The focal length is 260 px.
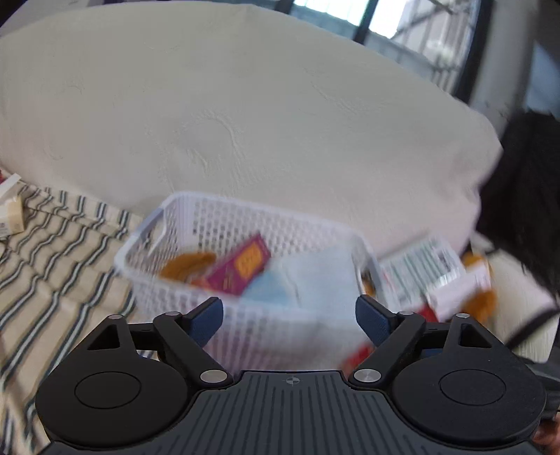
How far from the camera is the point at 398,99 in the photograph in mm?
427

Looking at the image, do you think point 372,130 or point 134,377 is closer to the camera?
point 134,377

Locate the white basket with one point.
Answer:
[245, 315]

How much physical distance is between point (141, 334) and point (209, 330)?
4.0 cm

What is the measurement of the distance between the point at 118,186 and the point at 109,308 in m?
0.267

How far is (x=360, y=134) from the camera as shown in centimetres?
44.6

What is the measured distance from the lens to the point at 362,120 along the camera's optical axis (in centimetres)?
43.7

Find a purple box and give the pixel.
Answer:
[240,270]

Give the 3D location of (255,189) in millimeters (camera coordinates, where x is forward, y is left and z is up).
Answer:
(471, 59, 86)

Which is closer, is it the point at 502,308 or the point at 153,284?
the point at 153,284

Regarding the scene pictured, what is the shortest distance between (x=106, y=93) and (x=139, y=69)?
0.087 meters

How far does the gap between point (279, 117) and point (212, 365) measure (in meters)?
0.436

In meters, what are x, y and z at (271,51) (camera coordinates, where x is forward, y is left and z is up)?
(0.378, 0.030, 0.328)

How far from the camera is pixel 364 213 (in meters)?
0.501

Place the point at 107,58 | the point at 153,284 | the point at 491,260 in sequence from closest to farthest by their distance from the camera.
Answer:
1. the point at 153,284
2. the point at 107,58
3. the point at 491,260

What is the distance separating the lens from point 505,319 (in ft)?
1.221

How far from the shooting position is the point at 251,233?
1.340 ft

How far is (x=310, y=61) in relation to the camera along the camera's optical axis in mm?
389

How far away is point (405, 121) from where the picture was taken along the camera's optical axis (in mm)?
443
